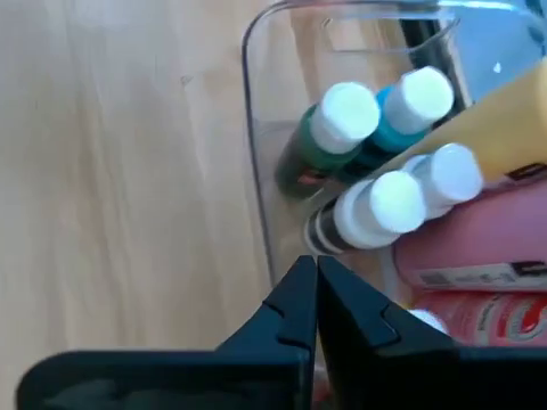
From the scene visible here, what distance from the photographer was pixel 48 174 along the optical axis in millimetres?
230

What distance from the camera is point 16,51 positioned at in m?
0.242

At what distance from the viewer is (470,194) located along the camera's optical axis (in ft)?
0.532

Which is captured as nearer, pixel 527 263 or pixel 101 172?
pixel 527 263

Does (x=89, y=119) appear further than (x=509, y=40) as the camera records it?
No

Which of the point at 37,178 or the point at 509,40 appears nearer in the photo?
the point at 37,178

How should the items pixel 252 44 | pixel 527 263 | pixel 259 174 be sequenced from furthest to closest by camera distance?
pixel 252 44 > pixel 259 174 > pixel 527 263

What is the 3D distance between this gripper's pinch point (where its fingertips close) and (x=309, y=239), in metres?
0.128

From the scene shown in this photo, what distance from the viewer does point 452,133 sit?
183mm

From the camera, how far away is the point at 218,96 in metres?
0.261

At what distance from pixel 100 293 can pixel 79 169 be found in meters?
0.078

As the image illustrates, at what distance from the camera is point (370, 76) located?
0.288 meters

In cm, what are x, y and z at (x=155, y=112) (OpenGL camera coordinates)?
(-7.9, 6.2, -25.0)

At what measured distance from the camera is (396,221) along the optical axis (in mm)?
153

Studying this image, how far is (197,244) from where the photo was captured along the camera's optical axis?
0.778ft

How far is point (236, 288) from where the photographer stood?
0.773ft

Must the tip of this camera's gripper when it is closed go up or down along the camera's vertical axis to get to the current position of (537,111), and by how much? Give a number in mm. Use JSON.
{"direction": "up", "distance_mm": 55}

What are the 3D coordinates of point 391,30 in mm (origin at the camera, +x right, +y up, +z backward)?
(98, 145, -301)

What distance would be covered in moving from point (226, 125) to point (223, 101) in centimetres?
1.8

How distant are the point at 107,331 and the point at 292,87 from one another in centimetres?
20.4

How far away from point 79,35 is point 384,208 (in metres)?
0.235

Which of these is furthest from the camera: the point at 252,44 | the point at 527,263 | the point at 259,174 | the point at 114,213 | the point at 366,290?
the point at 252,44

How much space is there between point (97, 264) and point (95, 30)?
6.29 inches

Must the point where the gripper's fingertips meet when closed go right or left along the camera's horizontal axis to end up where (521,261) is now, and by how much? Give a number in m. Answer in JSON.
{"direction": "right", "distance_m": 0.090}

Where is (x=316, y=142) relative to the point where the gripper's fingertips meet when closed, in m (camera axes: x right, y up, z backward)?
(0.006, 0.048, -0.068)

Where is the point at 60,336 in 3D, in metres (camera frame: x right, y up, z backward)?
(-0.121, -0.075, -0.213)

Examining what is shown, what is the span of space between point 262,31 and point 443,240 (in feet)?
0.651
